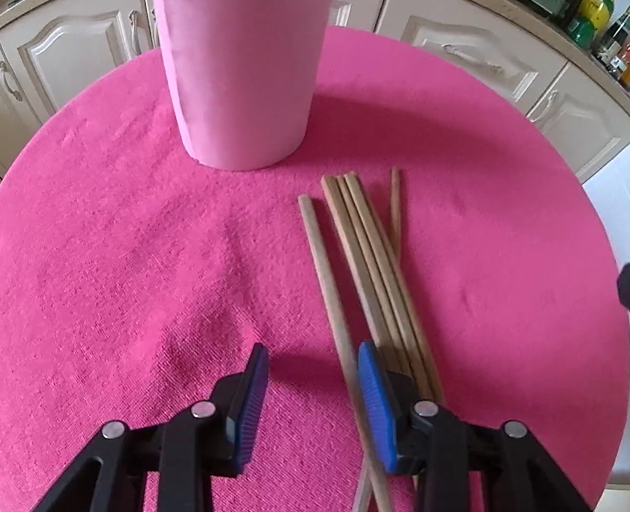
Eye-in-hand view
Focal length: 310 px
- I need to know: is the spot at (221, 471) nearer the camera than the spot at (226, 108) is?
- yes
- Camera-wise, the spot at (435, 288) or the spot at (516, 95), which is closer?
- the spot at (435, 288)
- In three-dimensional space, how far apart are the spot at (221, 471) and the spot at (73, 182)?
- 0.188 m
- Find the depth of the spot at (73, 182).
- 0.148 m
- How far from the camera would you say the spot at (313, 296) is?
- 0.141 m
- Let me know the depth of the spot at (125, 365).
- 0.113 m
